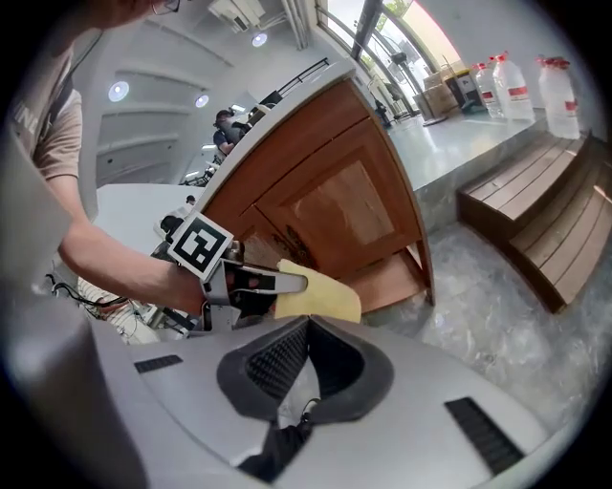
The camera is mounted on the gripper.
- farthest of the surface at (x=298, y=141) and the surface at (x=418, y=297): The surface at (x=418, y=297).
- the cloth at (x=320, y=292)–the surface at (x=298, y=141) distance: 10.1in.
- direct distance the surface at (x=442, y=285)–the surface at (x=292, y=275): 26.5in.
- dist the surface at (x=307, y=177) to the surface at (x=260, y=240): 7.5in.
